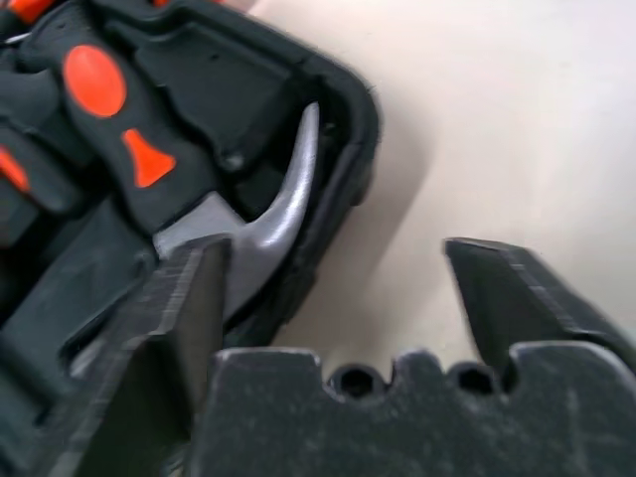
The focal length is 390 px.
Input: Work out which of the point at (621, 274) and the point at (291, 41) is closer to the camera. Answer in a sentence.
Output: The point at (621, 274) is nearer the lens.
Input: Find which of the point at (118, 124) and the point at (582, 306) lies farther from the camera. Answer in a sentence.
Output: The point at (118, 124) is the more distant one.
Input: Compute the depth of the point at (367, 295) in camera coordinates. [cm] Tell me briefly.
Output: 12.4 cm, roughly.
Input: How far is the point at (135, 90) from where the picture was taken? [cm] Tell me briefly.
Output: Depth: 14.2 cm.
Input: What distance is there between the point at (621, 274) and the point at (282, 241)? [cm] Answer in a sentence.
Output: The distance is about 9.8 cm.
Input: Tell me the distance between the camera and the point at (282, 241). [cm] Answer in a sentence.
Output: It's roughly 11.1 cm from the lens.
